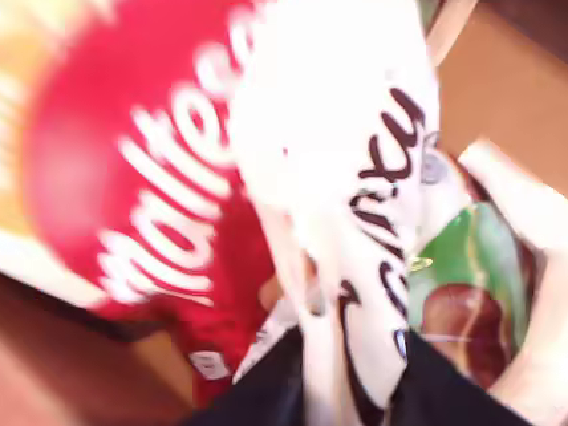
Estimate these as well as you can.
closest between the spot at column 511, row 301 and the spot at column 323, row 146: the spot at column 323, row 146
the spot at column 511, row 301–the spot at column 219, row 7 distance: 108 mm
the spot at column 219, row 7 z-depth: 139 mm
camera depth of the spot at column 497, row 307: 158 mm
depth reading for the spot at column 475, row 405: 88 mm
